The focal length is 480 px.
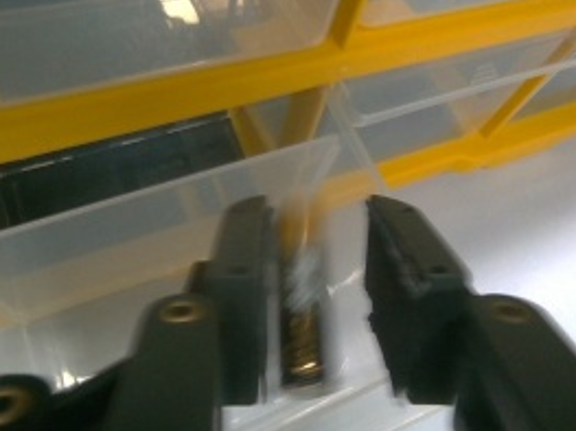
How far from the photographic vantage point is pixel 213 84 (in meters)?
0.121

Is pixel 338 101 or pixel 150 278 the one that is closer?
pixel 338 101

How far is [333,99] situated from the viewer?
0.470ft

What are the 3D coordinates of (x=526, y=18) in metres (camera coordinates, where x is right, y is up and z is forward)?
(0.080, 0.066, 0.159)

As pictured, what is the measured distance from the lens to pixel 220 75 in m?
0.122

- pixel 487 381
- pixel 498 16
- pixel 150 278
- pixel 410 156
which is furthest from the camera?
pixel 410 156

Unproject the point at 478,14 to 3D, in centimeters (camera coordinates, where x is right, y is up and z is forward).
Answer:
(6.1, 6.5, 15.4)

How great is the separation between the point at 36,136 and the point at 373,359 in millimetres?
168

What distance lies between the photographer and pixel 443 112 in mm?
218

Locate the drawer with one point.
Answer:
(82, 274)

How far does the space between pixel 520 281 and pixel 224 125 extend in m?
0.173

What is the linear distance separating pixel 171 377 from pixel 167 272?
0.503 feet

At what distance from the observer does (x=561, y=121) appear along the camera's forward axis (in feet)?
0.901

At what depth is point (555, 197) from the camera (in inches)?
11.05

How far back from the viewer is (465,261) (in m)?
0.249

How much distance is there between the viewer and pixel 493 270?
0.822 feet

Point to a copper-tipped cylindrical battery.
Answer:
(305,316)

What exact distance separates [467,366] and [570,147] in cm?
28.2

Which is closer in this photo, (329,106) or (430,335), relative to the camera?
(430,335)
